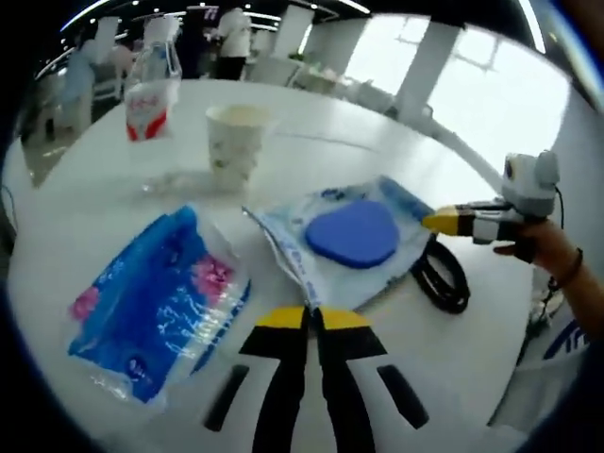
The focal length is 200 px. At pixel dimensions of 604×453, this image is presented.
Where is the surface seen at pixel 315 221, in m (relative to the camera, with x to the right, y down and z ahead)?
(0.006, 0.000, 0.191)

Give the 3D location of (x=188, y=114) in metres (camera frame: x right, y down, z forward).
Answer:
(-0.255, -0.224, 0.320)

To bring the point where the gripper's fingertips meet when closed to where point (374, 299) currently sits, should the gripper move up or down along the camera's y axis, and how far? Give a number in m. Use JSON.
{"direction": "down", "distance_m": 0.020}

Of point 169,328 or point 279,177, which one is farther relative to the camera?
point 279,177

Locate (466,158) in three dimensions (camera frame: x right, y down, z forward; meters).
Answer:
(1.832, -0.736, 1.715)

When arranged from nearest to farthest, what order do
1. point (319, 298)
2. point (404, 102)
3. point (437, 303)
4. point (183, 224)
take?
1. point (183, 224)
2. point (319, 298)
3. point (437, 303)
4. point (404, 102)

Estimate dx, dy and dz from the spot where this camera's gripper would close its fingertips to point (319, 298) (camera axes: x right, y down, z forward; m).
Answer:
(0.009, 0.002, 0.005)

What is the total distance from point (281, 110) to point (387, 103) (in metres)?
2.196

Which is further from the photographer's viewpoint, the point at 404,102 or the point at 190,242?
the point at 404,102

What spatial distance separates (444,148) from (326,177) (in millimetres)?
1468

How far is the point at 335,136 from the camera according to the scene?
42.9cm

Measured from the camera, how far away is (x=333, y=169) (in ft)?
1.009

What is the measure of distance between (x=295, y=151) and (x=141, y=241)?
0.272 metres

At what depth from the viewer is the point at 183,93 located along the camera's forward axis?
16.74 inches

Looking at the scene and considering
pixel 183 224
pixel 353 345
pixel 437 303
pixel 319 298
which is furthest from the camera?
pixel 437 303

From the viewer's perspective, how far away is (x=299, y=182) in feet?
0.830

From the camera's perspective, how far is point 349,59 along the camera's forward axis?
320.3cm

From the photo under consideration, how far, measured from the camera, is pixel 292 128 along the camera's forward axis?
385 mm

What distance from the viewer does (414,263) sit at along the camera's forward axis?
0.196m

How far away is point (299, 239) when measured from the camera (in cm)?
17.6

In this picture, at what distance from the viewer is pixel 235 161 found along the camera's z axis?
6.87 inches

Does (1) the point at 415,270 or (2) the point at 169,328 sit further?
(1) the point at 415,270

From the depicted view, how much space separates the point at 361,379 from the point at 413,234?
7.56 inches

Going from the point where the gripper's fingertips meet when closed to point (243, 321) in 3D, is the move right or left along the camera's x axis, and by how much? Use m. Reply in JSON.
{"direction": "left", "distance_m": 0.044}

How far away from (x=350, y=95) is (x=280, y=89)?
6.575 feet

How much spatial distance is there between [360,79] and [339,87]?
1.090 meters

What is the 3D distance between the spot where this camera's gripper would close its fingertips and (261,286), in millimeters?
39
